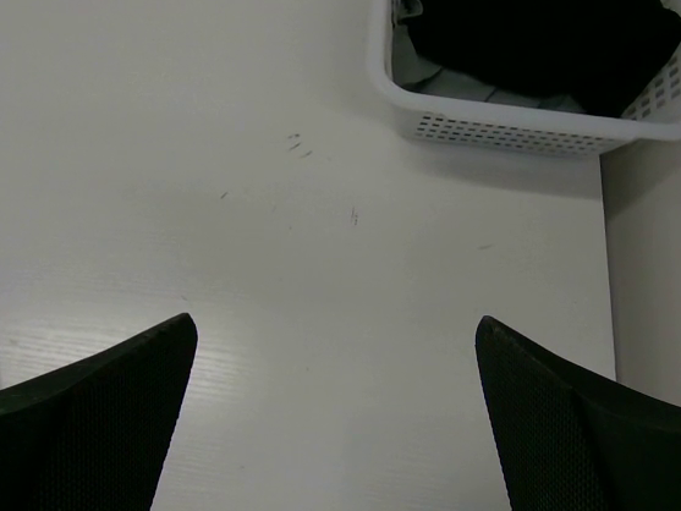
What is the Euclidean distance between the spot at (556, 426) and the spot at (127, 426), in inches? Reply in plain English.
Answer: About 3.5 in, straight-line.
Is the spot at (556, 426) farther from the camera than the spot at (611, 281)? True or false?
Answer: False.
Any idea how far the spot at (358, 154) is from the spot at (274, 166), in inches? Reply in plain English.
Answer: Around 3.1 in.
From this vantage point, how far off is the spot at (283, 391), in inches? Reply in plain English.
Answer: It's 15.0 in away.
